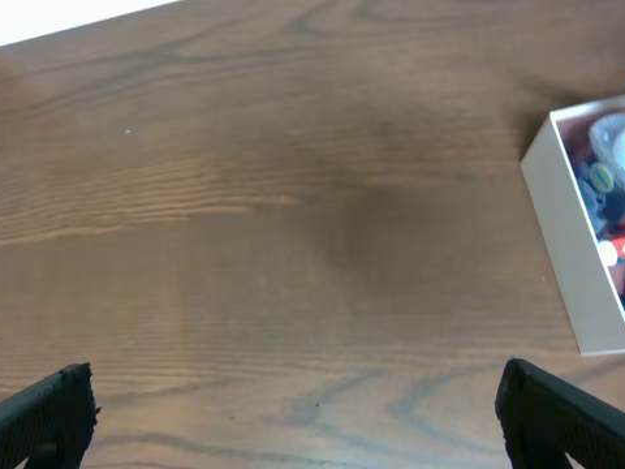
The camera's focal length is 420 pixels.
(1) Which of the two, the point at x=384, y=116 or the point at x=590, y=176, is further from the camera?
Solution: The point at x=384, y=116.
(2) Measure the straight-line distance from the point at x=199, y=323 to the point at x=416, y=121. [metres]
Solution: 0.324 m.
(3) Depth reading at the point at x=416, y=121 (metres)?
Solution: 0.478 m.
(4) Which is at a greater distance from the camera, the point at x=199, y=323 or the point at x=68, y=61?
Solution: The point at x=68, y=61.
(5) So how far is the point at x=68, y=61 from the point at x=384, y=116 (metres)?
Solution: 0.477 m.
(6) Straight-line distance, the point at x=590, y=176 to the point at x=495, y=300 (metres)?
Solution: 0.132 m.
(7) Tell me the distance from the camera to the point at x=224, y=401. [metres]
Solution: 0.417 m.
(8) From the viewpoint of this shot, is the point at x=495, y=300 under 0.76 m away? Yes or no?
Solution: Yes.
